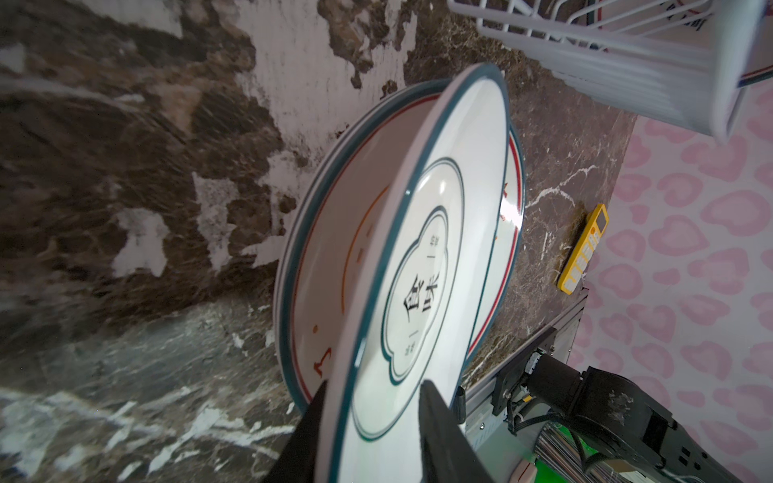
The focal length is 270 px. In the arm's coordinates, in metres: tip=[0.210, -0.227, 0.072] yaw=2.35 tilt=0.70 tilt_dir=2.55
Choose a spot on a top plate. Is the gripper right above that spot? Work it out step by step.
Top plate: at (439, 250)
Going straight down, the gripper lands at: (367, 390)
Error right in the picture ≈ 0.057 m
Error up in the picture ≈ 0.031 m
Picture right, in the arm's axes = (cos(yaw), sin(yaw)) = (cos(2.35), sin(2.35)) = (-0.703, 0.711)
Picture up, in the arm's axes = (-sin(yaw), cos(yaw)) = (-0.711, -0.703)
Move = error right × picture right + error up × picture up = 0.057 × (-0.703, 0.711) + 0.031 × (-0.711, -0.703) = (-0.062, 0.019) m
Goal = tip + move = (0.210, -0.227) + (-0.062, 0.019) = (0.148, -0.208) m
Distance to move = √((-0.062)² + 0.019²) = 0.065 m
Lined up (within 0.02 m)? 0.065 ≥ 0.02, so no
